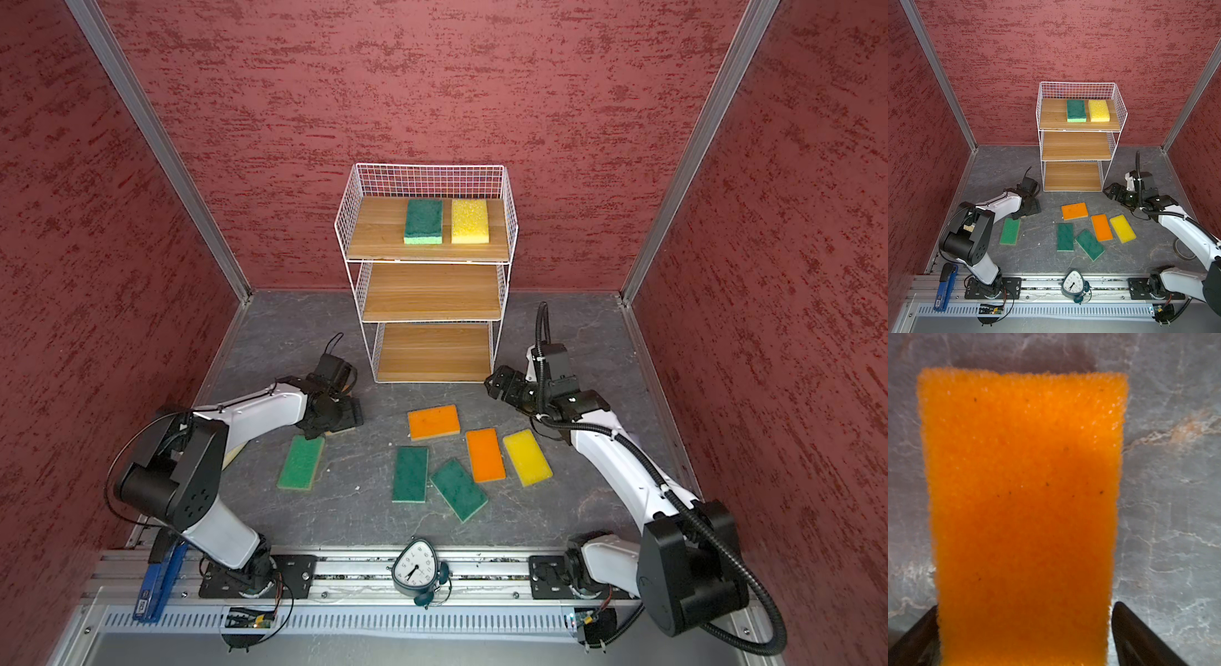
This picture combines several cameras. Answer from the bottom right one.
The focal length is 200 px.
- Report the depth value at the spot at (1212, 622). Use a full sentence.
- Seen from the camera, the spot at (1212, 622) lies at a depth of 12.1cm.
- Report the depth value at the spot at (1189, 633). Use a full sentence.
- Seen from the camera, the spot at (1189, 633) lies at a depth of 12.0cm.
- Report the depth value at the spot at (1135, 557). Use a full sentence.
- Seen from the camera, the spot at (1135, 557) lies at a depth of 10.6cm.
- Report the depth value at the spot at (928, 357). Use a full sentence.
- Seen from the camera, the spot at (928, 357) lies at a depth of 7.4cm.
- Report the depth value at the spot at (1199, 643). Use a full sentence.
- Seen from the camera, the spot at (1199, 643) lies at a depth of 12.2cm.
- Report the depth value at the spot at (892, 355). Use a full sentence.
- Seen from the camera, the spot at (892, 355) lies at a depth of 7.1cm.
